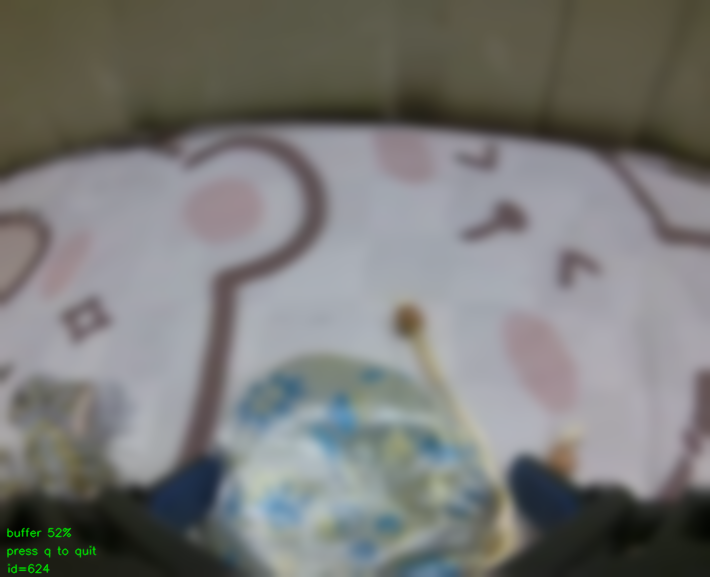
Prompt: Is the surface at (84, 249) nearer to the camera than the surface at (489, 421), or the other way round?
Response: surface at (489, 421)

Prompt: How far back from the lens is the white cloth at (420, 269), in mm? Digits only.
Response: 202

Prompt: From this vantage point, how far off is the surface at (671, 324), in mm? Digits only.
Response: 178

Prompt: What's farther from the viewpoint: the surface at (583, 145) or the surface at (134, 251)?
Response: surface at (583, 145)

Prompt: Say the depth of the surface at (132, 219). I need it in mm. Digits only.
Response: 235

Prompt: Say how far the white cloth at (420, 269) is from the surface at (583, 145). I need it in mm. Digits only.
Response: 159

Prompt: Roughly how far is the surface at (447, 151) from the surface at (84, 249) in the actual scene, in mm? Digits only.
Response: 217

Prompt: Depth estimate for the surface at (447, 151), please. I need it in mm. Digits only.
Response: 243

